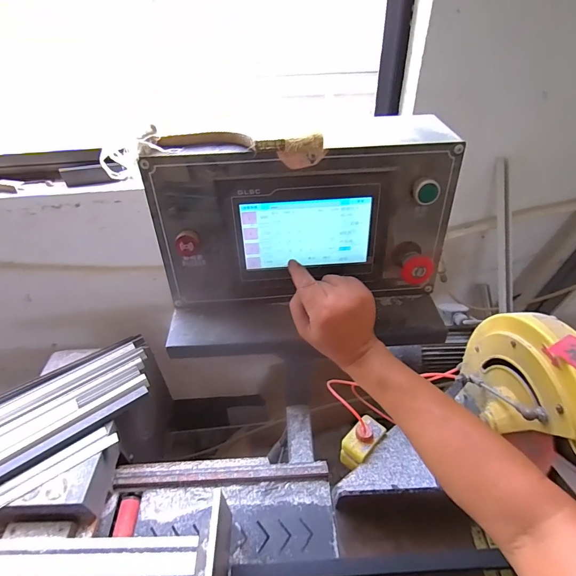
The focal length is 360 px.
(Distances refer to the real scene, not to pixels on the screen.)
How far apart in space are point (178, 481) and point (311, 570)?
322 millimetres

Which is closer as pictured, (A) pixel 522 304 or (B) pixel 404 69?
(B) pixel 404 69

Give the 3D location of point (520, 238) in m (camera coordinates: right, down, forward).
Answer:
(0.660, -0.142, 1.028)

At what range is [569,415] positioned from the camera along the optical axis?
432 mm

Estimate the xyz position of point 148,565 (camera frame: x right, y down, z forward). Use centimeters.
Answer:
(-23.9, 47.3, 61.7)

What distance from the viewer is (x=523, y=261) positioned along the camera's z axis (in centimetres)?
105.0

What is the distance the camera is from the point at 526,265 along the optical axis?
104.8 centimetres

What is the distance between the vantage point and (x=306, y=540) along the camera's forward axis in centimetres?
70.9

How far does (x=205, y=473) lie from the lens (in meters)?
0.797

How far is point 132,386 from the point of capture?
826mm

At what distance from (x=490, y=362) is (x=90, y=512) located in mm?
783

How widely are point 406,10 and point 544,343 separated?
0.661 metres

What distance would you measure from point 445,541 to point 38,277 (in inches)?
45.89

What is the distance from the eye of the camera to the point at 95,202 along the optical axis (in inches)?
33.36

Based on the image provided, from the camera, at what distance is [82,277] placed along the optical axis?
103.5 centimetres

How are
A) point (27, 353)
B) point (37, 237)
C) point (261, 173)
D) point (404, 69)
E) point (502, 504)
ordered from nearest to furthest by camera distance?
1. point (502, 504)
2. point (261, 173)
3. point (404, 69)
4. point (37, 237)
5. point (27, 353)

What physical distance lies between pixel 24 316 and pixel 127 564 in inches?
31.75

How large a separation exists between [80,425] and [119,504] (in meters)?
0.189

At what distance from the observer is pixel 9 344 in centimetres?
119.5

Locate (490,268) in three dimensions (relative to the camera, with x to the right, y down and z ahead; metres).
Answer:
(0.588, -0.057, 1.052)

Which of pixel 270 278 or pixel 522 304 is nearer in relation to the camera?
pixel 270 278

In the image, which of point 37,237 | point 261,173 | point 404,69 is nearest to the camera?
point 261,173
